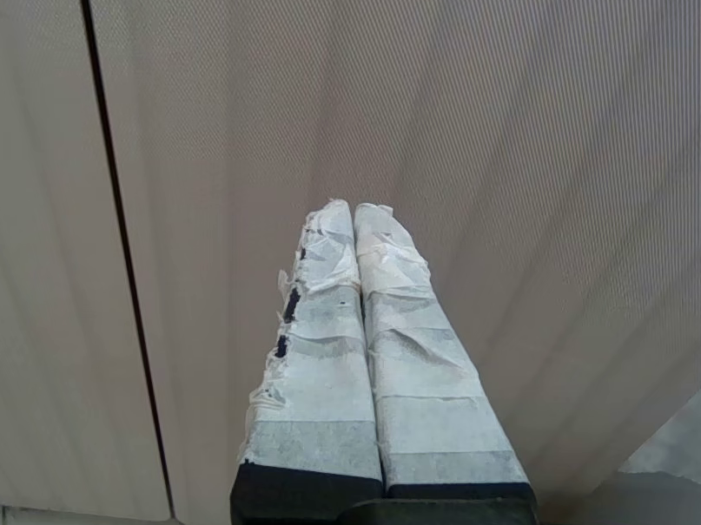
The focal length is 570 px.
Question: Check if the ribbed cabinet door seen at (444, 111) is closer to camera than the spot at pixel (571, 309).
Answer: yes

Question: quick check: the spot at pixel (597, 454) or the spot at pixel (605, 67) closer to cam?
Answer: the spot at pixel (605, 67)

Question: Tell me the distance from the viewpoint to the spot at pixel (41, 239). Measure in centimetres. No need to be exact.
Answer: 32 centimetres

Question: The spot at pixel (666, 10) vs the spot at pixel (11, 350), which is nearer the lens?
Answer: the spot at pixel (666, 10)

Question: Need depth of the spot at pixel (284, 88) from the camera. Measure in centimetres. No need to be exact.
Answer: 26 centimetres

Question: Distance of the spot at pixel (41, 239) relative to the ribbed cabinet door seen at (444, 111) (centimetres)? No need to be exact.
Answer: 24 centimetres

